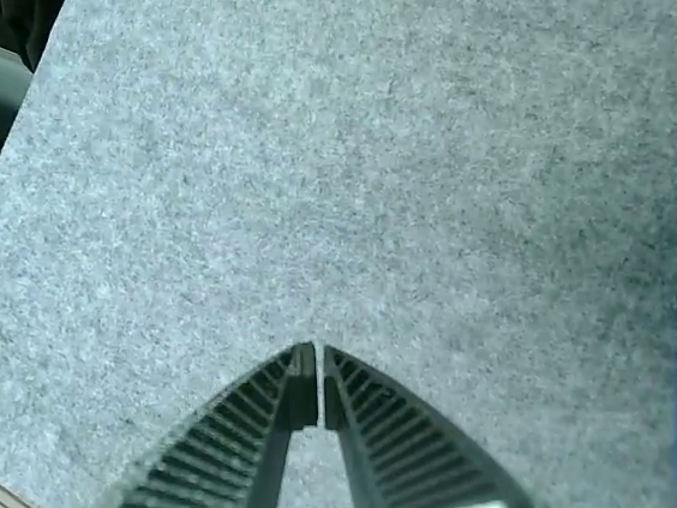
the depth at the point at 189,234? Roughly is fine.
13 inches from the camera.
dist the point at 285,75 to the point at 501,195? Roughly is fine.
approx 6 inches
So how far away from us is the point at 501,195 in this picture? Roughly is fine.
11 inches from the camera.
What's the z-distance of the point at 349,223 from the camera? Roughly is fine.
About 12 inches from the camera.
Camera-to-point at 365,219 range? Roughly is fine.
Close to 12 inches.
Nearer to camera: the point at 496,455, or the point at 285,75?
The nearer one is the point at 496,455.
